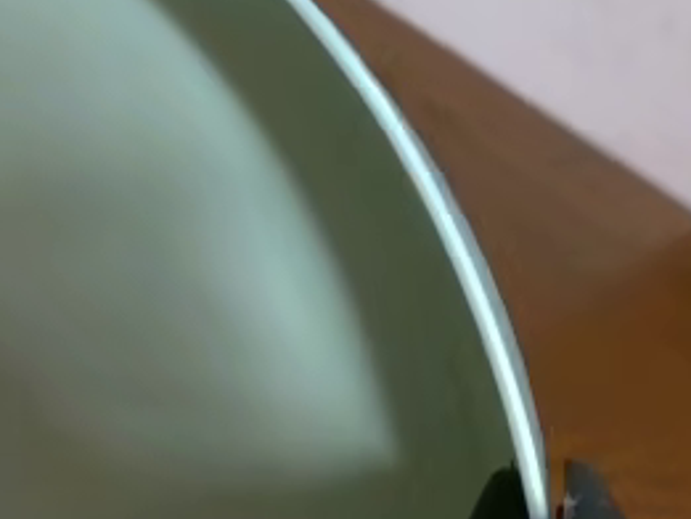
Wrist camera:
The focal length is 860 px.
Is the camera more than 90 cm away from the spot at (546,356)? Return JSON.
Answer:
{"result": false}
Do you have the aqua plate in sight? Return JSON.
Answer:
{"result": true}
